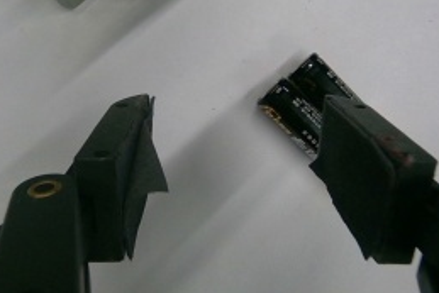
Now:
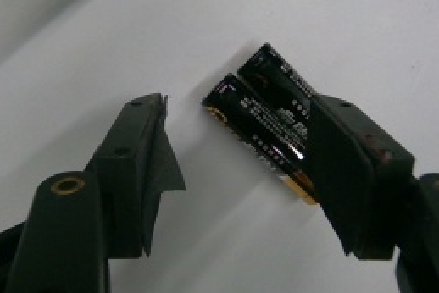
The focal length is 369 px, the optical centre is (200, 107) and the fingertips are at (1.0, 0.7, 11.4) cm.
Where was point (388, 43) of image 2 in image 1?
[420, 56]
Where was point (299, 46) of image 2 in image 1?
[340, 57]
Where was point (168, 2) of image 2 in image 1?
[228, 17]
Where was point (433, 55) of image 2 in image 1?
out of view
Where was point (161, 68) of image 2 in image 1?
[222, 73]
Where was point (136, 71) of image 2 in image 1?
[200, 75]
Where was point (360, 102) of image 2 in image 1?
[389, 107]
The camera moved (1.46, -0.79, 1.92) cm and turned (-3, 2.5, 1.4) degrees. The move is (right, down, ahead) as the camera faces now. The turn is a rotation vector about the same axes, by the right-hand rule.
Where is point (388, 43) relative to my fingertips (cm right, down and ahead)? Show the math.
In image 1: (420, 56)
Lens distortion: small
Corrected for the turn = (420, 56) rotated by (3, -2.5, -1.4) degrees = (399, 33)
Disparity in x = 399 - 388 = 11 px
Pixels from centre = 399 - 200 = 199 px
Depth = (focal length * move right - pixels from centre * move ahead) / disparity = (369 * 1.46 - 199 * 1.92) / 11 = (538.74 - 382.08) / 11 = 156.66 / 11 = 14.2 cm
Right of the camera = (x - centre x) * depth / focal length = (388 - 200) * 14.2 / 369 = 7.2 cm
Down from the camera = (y - centre y) * depth / focal length = (43 - 107) * 14.2 / 369 = -2.5 cm
Offset = (right, down, depth) - fingertips = (7.2, -2.5, 14.2) - (1.0, 0.7, 11.4) = (6.2, -3.2, 2.8) cm
Is that point where the fingertips would close? no
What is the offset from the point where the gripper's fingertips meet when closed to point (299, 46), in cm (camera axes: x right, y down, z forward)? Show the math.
In image 1: (340, 57)
Lens distortion: small
Corrected for the turn = (340, 57) rotated by (3, -2.5, -1.4) degrees = (322, 35)
Disparity in x = 322 - 299 = 23 px
Pixels from centre = 322 - 200 = 122 px
Depth = (focal length * move right - pixels from centre * move ahead) / disparity = (369 * 1.46 - 122 * 1.92) / 23 = (538.74 - 234.24) / 23 = 304.5 / 23 = 13.2 cm
Right of the camera = (x - centre x) * depth / focal length = (299 - 200) * 13.2 / 369 = 3.5 cm
Down from the camera = (y - centre y) * depth / focal length = (46 - 107) * 13.2 / 369 = -2.2 cm
Offset = (right, down, depth) - fingertips = (3.5, -2.2, 13.2) - (1.0, 0.7, 11.4) = (2.5, -2.9, 1.8) cm
Is that point where the fingertips would close? no
